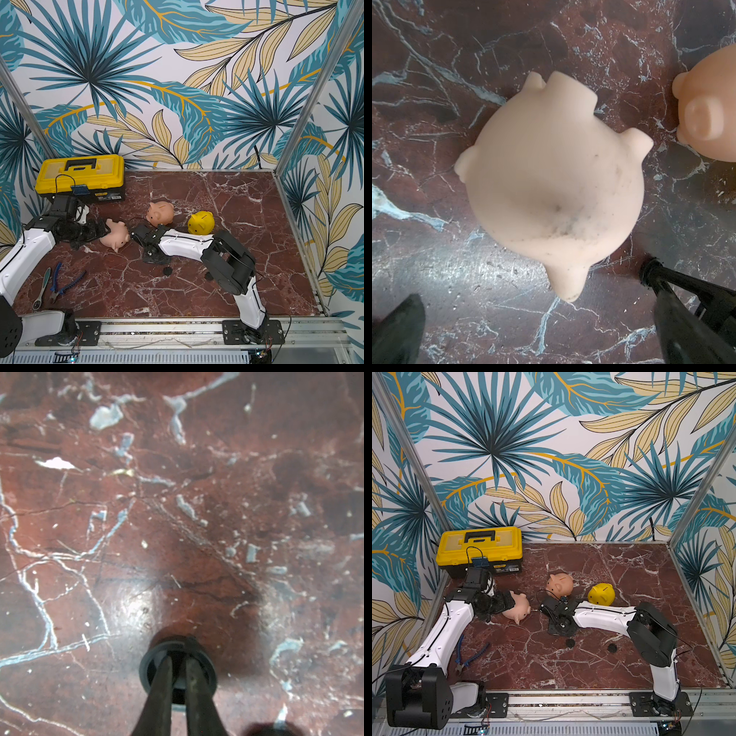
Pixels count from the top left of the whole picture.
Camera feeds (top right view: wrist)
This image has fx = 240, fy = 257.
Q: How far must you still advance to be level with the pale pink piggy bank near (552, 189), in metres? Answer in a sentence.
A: Ignoring sideways offset, the pale pink piggy bank near (552, 189) is ahead of the fingertips along the gripper's axis by 0.038 m.
